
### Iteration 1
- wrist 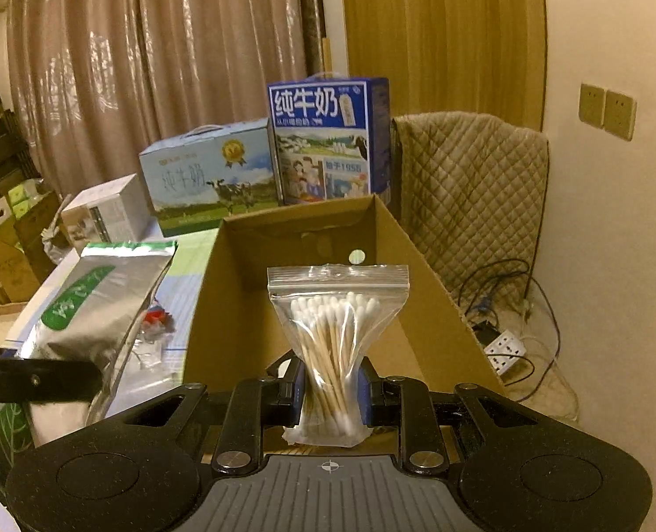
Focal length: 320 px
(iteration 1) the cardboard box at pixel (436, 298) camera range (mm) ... 274
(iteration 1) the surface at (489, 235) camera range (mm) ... 746

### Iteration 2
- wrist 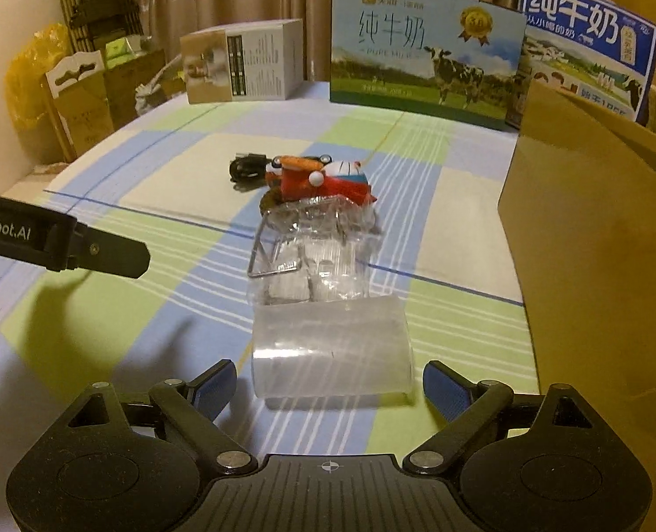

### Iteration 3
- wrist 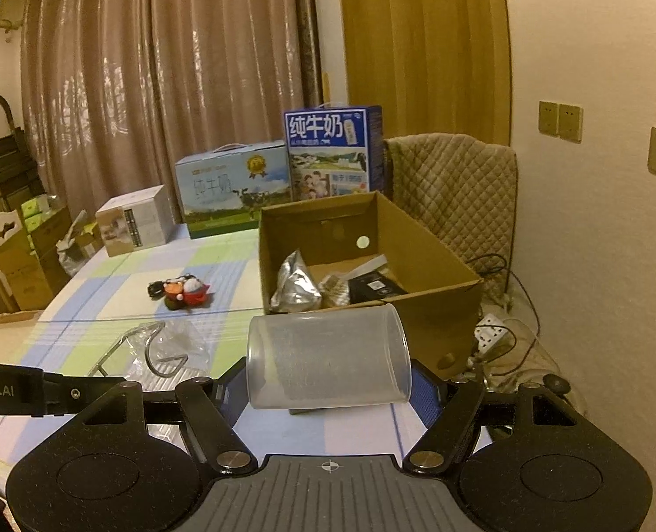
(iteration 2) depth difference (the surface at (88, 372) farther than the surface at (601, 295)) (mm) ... 48
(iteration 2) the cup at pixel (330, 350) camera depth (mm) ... 146
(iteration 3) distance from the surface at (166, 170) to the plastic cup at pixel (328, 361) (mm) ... 1738
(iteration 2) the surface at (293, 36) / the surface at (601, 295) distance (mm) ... 536
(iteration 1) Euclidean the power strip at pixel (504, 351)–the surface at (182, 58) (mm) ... 1680
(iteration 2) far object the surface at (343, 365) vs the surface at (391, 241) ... surface at (391, 241)
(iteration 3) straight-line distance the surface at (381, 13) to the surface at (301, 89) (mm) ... 820
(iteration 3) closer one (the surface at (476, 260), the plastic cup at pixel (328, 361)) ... plastic cup at pixel (328, 361)
